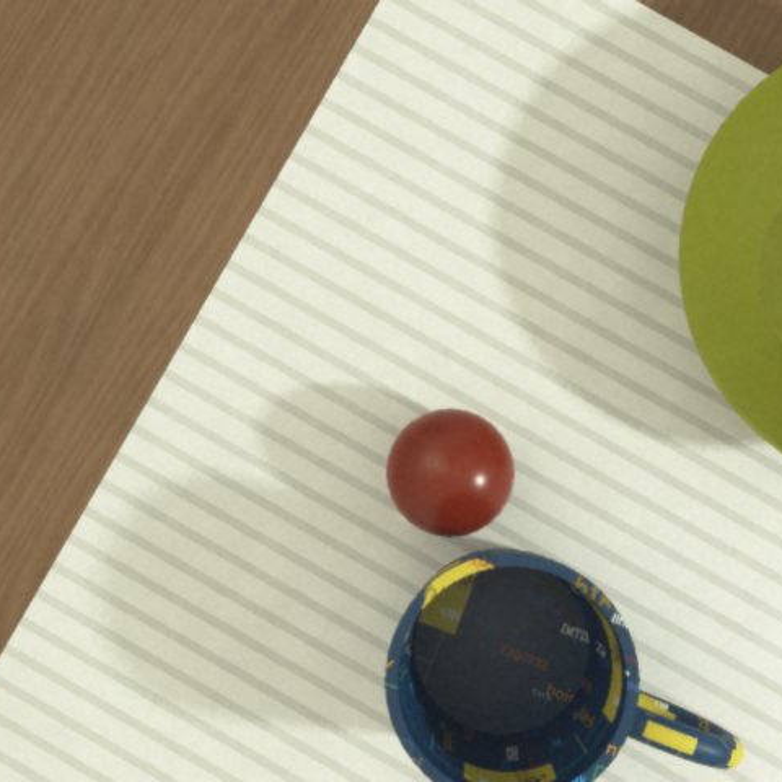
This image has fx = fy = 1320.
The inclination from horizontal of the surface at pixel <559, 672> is 0 degrees.
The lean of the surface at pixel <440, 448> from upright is 66 degrees.
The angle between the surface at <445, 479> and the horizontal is 7 degrees.
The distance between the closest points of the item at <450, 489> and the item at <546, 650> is 0.6cm.
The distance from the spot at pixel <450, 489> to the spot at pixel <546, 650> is 7.7cm.
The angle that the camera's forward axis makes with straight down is 3 degrees.
